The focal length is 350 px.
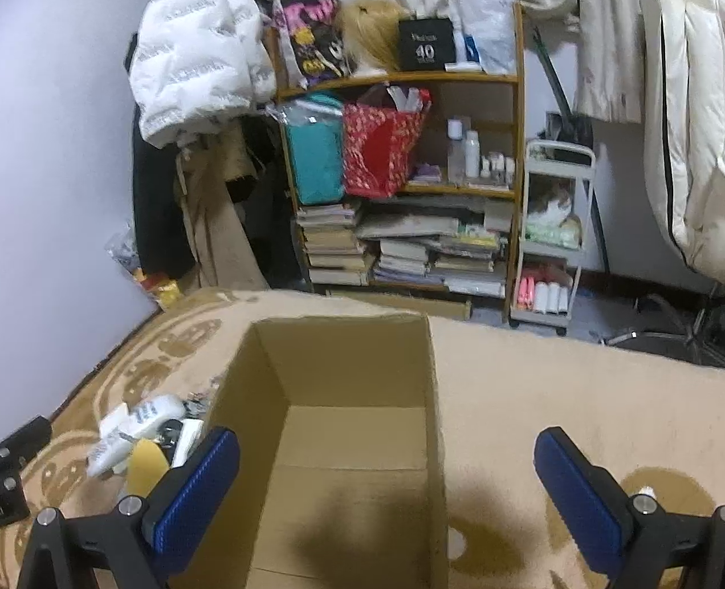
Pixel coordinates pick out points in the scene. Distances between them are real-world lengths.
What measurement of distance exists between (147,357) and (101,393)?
0.097 meters

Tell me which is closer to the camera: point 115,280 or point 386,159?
point 386,159

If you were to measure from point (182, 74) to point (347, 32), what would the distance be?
48.3cm

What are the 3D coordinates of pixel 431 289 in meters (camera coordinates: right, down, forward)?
(0.220, -0.016, 1.117)

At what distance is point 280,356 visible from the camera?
0.290 m

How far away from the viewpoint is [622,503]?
0.170 ft

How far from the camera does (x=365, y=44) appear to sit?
81.1 cm

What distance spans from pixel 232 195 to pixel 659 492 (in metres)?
1.237

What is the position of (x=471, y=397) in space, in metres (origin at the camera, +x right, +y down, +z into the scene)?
(0.109, 0.102, 0.330)

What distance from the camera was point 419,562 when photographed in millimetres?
194

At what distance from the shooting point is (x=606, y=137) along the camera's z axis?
2.798 ft

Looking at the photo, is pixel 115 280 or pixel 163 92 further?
pixel 115 280

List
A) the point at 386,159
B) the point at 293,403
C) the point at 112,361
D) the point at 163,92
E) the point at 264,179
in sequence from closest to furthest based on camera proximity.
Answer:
the point at 293,403, the point at 112,361, the point at 163,92, the point at 386,159, the point at 264,179

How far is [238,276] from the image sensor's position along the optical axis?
1160 mm

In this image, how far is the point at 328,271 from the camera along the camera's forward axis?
1.179m

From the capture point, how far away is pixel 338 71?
0.880m

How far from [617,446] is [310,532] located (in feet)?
0.934

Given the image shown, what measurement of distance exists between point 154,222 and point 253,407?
93.8cm

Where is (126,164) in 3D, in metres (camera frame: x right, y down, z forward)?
(-0.839, -0.478, 0.978)

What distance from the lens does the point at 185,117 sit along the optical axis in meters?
0.670

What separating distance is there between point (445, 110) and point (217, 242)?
2.820 ft

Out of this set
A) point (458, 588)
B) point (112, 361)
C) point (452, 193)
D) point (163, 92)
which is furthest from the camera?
point (452, 193)

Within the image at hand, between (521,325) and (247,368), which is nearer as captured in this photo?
(247,368)
